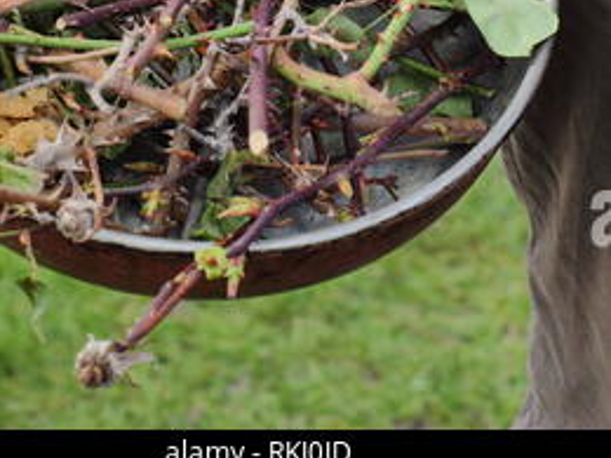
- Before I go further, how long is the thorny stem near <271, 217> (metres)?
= 0.164
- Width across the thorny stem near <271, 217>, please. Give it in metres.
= 0.007
